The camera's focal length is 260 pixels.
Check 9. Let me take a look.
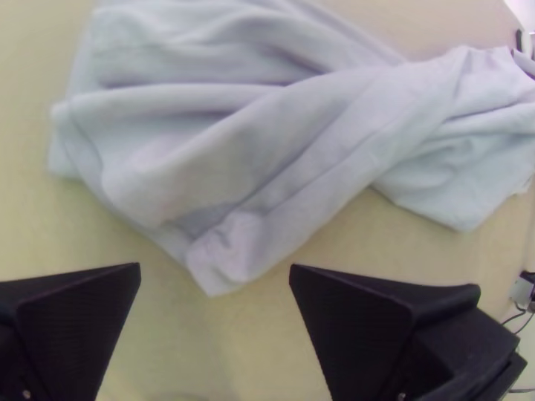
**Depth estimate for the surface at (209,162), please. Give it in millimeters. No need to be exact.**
approx. 111 millimeters

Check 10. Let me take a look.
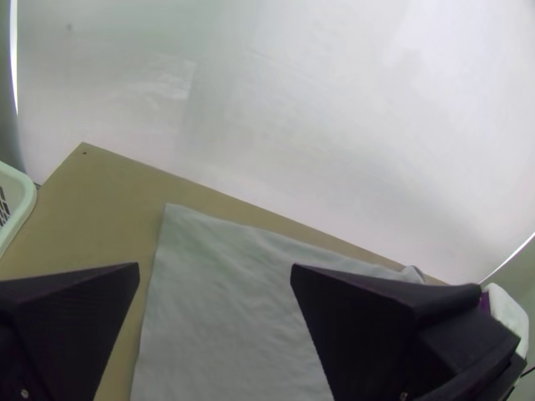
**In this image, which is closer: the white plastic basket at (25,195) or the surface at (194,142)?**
the white plastic basket at (25,195)

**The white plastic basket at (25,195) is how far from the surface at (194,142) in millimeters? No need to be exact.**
approx. 339 millimeters

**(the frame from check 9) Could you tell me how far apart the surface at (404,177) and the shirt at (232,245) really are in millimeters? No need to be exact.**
approx. 130 millimeters

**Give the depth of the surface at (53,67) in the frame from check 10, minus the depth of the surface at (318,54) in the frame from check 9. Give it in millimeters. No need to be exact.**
229 millimeters

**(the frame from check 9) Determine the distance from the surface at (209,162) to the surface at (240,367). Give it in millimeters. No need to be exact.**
approx. 171 millimeters

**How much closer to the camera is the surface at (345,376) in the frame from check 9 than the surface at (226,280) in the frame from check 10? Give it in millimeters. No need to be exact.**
264 millimeters

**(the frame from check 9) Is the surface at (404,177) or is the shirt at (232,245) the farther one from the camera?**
the surface at (404,177)

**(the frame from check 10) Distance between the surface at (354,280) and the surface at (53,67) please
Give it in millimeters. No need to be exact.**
approx. 665 millimeters

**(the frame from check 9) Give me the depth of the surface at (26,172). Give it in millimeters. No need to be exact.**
approx. 115 millimeters

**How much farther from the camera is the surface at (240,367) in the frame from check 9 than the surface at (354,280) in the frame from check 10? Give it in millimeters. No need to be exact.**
105 millimeters

